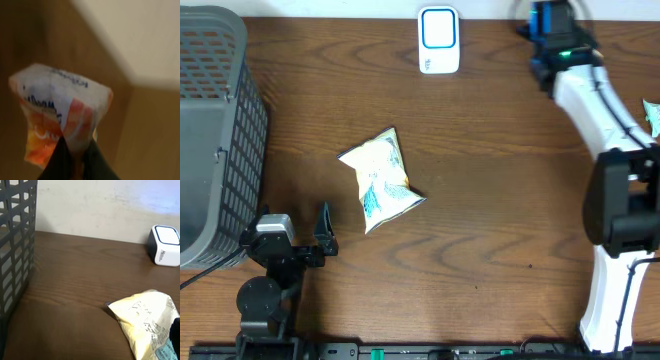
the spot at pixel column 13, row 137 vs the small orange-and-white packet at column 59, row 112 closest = small orange-and-white packet at column 59, row 112
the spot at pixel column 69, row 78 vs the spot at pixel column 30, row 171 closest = spot at pixel column 69, row 78
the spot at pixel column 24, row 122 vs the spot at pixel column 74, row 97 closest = spot at pixel column 74, row 97
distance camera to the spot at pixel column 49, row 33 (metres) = 0.230
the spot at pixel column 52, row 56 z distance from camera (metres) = 0.244
